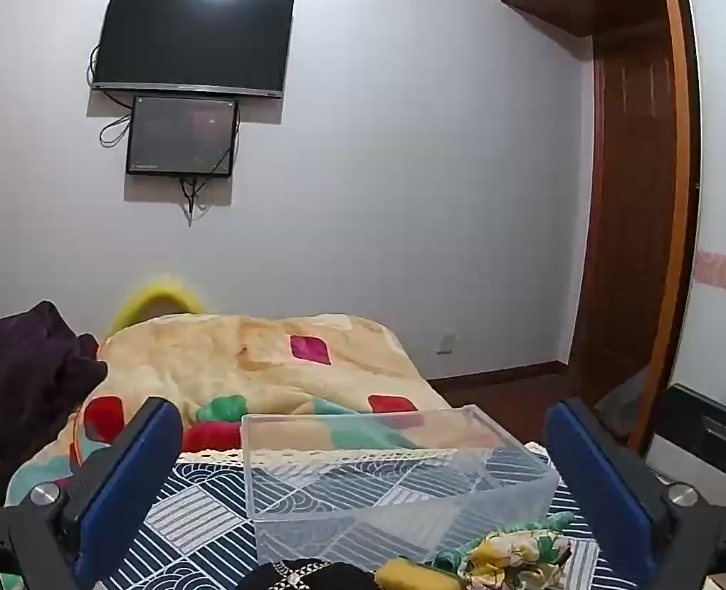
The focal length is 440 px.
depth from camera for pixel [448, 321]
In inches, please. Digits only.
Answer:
81.4
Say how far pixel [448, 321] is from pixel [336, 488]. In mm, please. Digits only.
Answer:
1711
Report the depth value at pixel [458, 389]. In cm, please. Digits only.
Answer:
216.6
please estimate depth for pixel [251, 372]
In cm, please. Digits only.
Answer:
81.2
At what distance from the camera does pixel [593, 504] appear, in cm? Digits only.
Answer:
9.0
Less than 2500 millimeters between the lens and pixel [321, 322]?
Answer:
Yes
